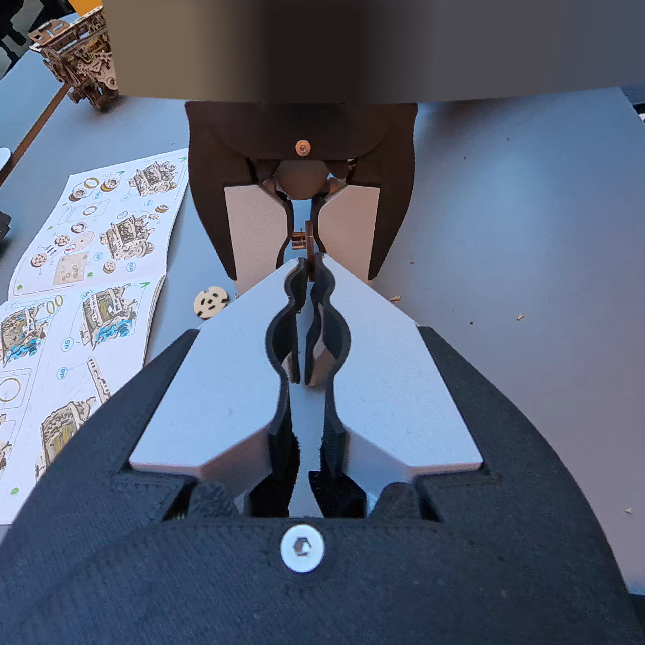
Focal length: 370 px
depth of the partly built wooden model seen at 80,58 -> 37.2 centimetres.
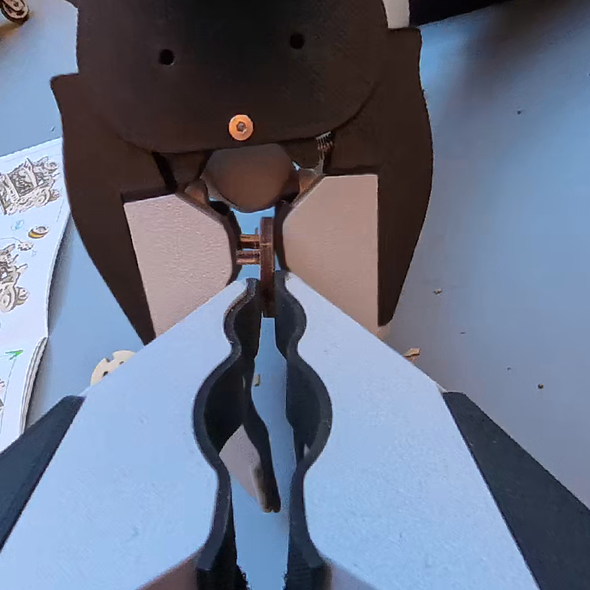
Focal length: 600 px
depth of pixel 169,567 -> 6.7 centimetres.
